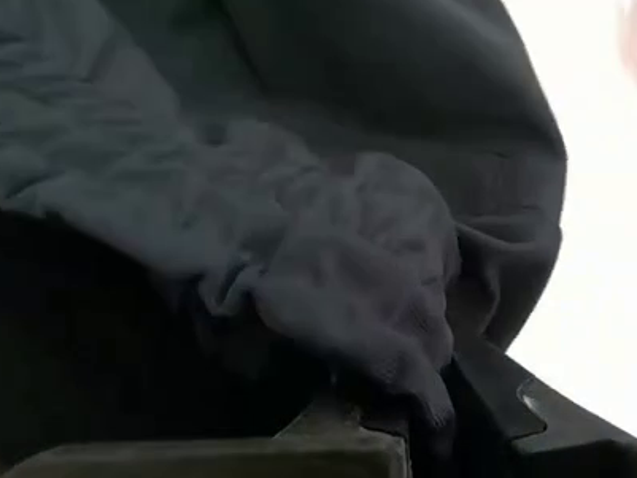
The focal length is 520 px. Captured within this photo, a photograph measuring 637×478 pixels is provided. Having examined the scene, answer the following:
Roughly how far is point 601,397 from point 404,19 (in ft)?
0.42

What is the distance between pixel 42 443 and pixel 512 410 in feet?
0.31

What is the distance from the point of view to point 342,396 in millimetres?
68

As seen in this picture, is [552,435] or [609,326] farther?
[609,326]

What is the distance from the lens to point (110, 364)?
0.12m

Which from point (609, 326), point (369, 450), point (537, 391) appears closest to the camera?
point (369, 450)

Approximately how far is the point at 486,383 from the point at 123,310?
8.2 cm

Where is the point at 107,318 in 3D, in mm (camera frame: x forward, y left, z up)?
(117, 46, -17)

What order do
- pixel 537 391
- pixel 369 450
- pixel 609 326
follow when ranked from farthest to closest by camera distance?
1. pixel 609 326
2. pixel 537 391
3. pixel 369 450

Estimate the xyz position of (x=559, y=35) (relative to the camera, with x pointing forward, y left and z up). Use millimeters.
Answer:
(222, -108, 92)

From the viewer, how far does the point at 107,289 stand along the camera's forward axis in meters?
0.12

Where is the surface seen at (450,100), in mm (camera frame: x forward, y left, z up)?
(138, -36, 38)

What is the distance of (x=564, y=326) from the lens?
16.1 cm

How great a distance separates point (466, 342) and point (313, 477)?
0.06m

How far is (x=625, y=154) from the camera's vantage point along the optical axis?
204 mm

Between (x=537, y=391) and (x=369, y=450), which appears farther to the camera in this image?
(x=537, y=391)

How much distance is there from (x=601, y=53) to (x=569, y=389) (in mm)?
162

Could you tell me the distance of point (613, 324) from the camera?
0.17 metres

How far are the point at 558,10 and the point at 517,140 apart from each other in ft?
0.44

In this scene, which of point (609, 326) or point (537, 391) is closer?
point (537, 391)

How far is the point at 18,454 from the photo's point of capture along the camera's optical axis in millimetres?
109

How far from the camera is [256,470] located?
35 millimetres

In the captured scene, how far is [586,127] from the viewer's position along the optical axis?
7.96 inches
